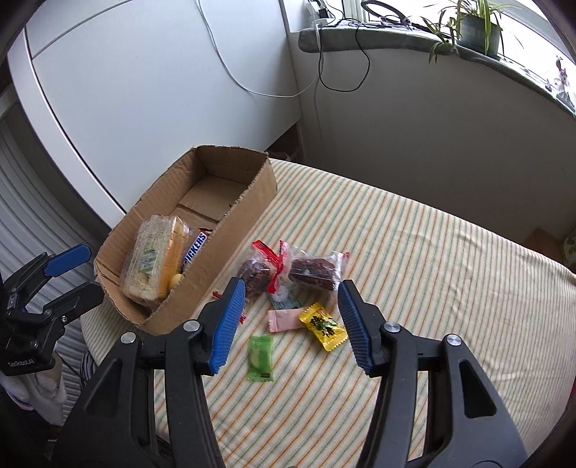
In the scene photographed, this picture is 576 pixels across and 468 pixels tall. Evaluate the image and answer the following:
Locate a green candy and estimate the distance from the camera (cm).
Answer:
[261, 356], 18.2 cm

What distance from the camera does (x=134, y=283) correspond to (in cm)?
21.7

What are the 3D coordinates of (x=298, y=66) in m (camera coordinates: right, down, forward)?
(0.028, -0.490, 0.548)

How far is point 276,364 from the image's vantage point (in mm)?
180

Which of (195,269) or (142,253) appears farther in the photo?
(142,253)

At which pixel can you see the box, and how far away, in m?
(248,209), 0.260 m

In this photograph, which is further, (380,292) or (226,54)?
(226,54)

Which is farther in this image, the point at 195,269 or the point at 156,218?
the point at 156,218

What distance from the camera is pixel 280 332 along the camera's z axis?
0.201 metres

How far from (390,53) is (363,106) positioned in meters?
0.186

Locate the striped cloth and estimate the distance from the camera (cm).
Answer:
(414, 270), 21.2 cm

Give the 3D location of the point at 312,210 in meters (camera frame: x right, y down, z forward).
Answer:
(0.030, -0.022, 0.285)

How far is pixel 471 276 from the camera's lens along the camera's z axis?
187 millimetres

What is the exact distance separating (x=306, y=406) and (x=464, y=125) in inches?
25.83

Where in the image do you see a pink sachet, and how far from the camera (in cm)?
(284,320), 20.1 cm

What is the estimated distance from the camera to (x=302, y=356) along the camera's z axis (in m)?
0.183

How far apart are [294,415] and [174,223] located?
0.772 feet

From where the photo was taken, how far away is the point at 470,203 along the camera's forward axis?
532 millimetres

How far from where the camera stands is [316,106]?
62.4 centimetres

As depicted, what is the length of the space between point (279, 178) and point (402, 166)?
1.559 feet

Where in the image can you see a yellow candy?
(324,326)

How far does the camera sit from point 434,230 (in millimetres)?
233
